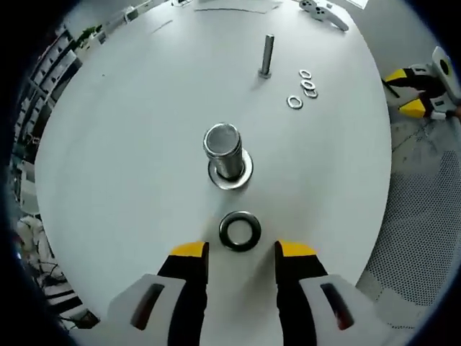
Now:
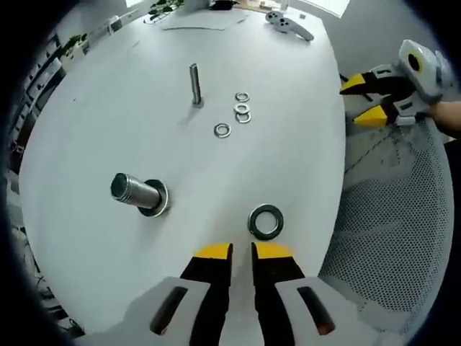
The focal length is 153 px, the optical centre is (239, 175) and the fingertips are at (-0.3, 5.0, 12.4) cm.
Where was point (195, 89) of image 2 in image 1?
[265, 59]
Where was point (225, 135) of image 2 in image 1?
[297, 107]
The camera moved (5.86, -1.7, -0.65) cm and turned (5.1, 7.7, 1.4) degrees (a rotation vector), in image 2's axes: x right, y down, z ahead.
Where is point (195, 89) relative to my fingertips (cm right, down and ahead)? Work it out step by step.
In image 1: (265, 59)
Lens distortion: too large to triangulate
Depth by eye ≈ 15.1 cm
Right of the camera ≈ -5.1 cm
Down from the camera ≈ -9.9 cm
Offset = (right, down, depth) − fingertips = (-5.1, -9.9, 15.1) − (-0.3, 5.0, 12.4) = (-4.8, -14.9, 2.7) cm
If I closed now, would that point be between the fingertips? no
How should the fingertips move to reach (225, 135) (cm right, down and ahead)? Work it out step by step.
In image 1: (297, 107)
Lens distortion: too large to triangulate
Depth by eye ≈ 16.8 cm
Right of the camera = (x − centre x) × depth ÷ focal length = (225 − 239) × 16.8 ÷ 153 = -1.5 cm
Down from the camera = (y − centre y) × depth ÷ focal length = (135 − 175) × 16.8 ÷ 153 = -4.4 cm
Offset = (right, down, depth) − fingertips = (-1.5, -4.4, 16.8) − (-0.3, 5.0, 12.4) = (-1.2, -9.4, 4.4) cm
If I closed now, would that point be between the fingertips? no
